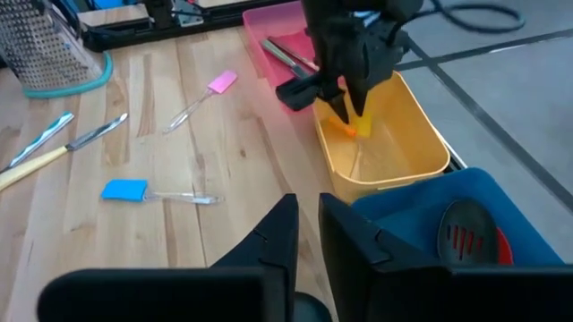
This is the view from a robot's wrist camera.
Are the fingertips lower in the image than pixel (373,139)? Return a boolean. true
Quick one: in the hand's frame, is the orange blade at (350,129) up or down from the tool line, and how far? 65 millimetres down
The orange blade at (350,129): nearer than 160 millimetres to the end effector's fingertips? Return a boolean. false
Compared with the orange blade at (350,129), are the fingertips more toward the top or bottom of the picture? bottom
